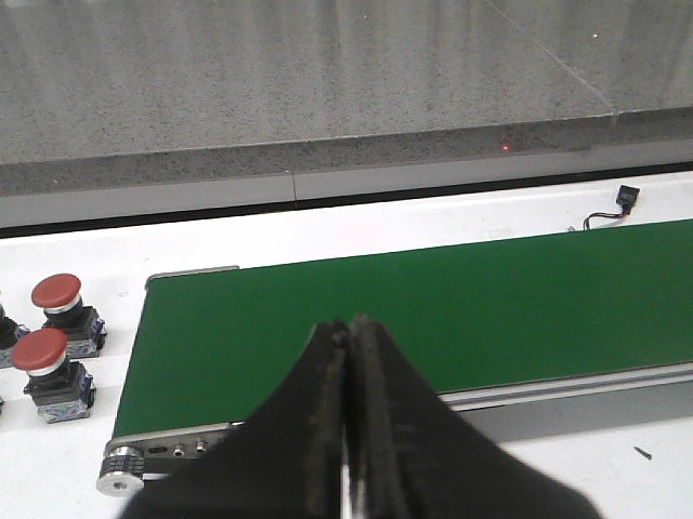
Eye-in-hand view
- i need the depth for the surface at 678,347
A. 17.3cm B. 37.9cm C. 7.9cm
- B
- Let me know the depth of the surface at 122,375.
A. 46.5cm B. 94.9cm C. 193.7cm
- A
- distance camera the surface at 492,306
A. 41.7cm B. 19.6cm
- A
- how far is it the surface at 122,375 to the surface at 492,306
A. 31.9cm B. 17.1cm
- A
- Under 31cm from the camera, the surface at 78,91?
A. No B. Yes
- A
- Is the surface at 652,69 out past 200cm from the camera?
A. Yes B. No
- B
